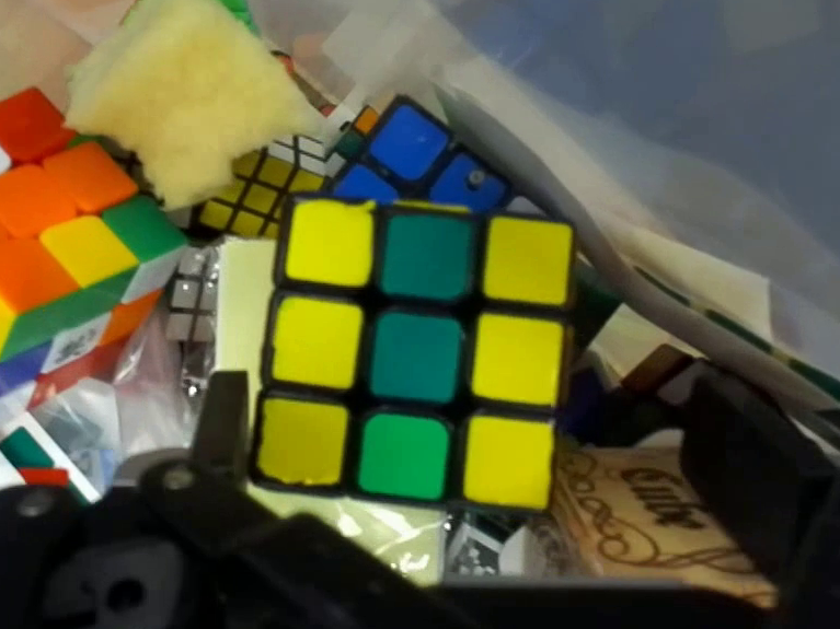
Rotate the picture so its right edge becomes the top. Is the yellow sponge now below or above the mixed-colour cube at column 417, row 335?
Below
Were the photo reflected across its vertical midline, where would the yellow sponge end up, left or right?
Right
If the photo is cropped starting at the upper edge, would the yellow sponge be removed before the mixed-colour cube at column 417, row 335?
Yes
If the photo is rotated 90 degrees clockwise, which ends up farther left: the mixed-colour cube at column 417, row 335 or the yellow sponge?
The mixed-colour cube
